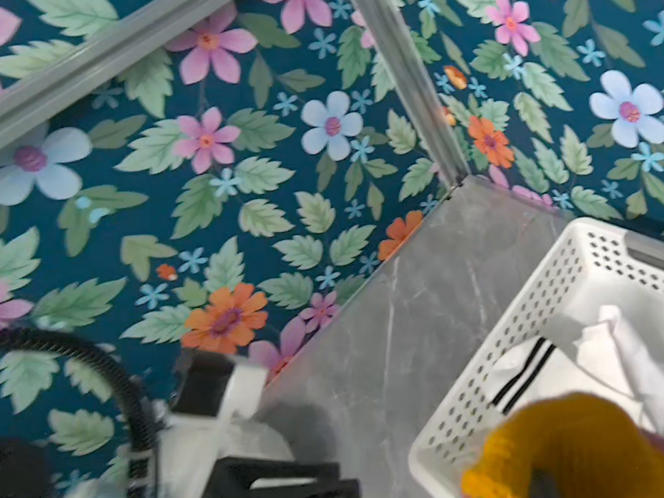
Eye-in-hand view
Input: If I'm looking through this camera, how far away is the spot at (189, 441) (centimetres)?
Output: 32.6
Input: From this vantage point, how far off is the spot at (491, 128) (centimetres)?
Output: 63.8
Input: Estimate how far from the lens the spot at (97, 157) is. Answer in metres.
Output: 0.602
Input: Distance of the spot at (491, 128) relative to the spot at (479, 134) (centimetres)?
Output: 3.4
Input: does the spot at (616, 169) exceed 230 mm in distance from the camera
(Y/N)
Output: Y
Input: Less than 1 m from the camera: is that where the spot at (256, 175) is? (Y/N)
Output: Y
